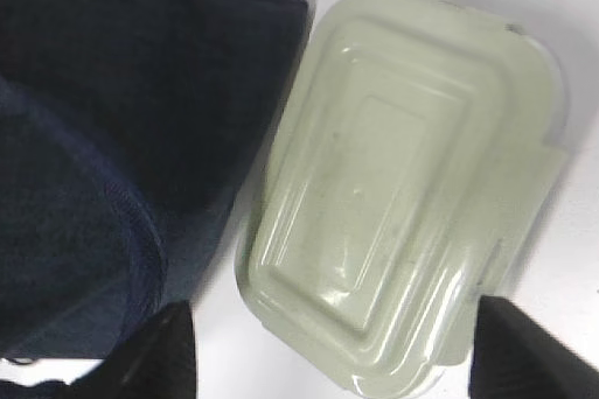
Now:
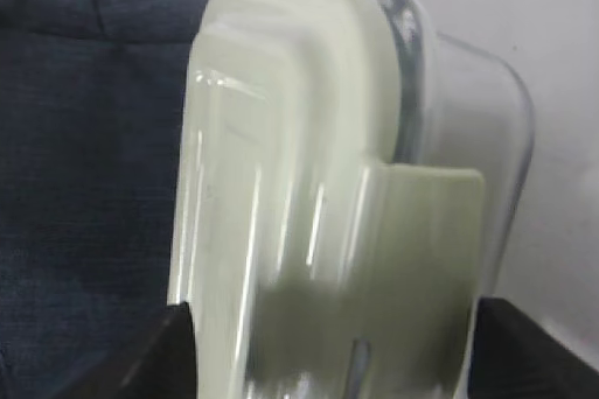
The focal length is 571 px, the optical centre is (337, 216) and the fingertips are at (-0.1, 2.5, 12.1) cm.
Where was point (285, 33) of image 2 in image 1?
[484, 58]
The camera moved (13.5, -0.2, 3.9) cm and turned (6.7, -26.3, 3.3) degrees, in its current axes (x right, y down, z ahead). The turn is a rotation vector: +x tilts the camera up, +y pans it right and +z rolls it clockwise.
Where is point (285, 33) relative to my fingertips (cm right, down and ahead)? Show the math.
Same point in image 1: (484, 58)
Lens distortion: small
Corrected for the turn = (484, 58) rotated by (-6.7, 26.3, -3.3) degrees = (806, 78)
Shift in x = 806 - 285 = 521 px
Pixels from centre = 806 - 337 = 469 px
Depth = (focal length * move right - pixels from centre * move ahead) / shift = (571 * 13.5 - 469 * 3.9) / 521 = (7708.5 - 1829.1) / 521 = 5879.4 / 521 = 11.3 cm
Right of the camera = (x - centre x) * depth / focal length = (285 - 337) * 11.3 / 571 = -1.0 cm
Down from the camera = (y - centre y) * depth / focal length = (33 - 216) * 11.3 / 571 = -3.6 cm
From the fingertips = (right, down, depth) - fingertips = (-1.0, -3.6, 11.3) - (-0.1, 2.5, 12.1) = (-0.9, -6.1, -0.8) cm
Between the fingers? no
